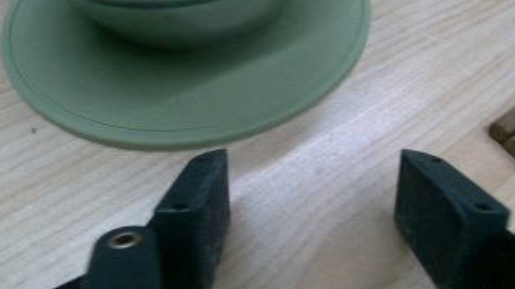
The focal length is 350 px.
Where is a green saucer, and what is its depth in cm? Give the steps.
Location: (134, 97)
Edges: (10, 75), (363, 47)
Apparent size = √((363 - 10)² + (75 - 47)²) = 354 px
Actual size ≈ 14.0 cm
Depth = focal length · actual size / apparent size = 350 · 14.0 / 354 = 13.8 cm
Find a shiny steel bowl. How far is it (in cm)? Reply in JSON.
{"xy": [173, 7], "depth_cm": 10.5}
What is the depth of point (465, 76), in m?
0.139
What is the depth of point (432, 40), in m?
0.149
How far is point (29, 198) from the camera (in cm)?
11.2
